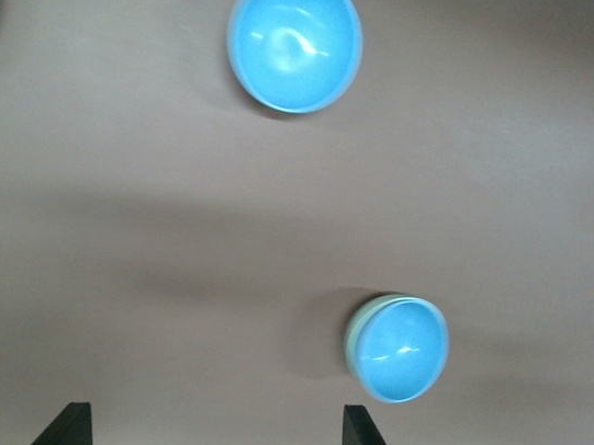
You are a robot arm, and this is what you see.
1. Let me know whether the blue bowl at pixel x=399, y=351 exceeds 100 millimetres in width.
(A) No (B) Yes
B
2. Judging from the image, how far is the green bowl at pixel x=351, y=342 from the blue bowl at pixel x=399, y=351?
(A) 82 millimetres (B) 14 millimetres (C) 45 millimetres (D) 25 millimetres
A
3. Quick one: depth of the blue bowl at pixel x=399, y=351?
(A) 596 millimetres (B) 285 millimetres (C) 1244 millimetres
A
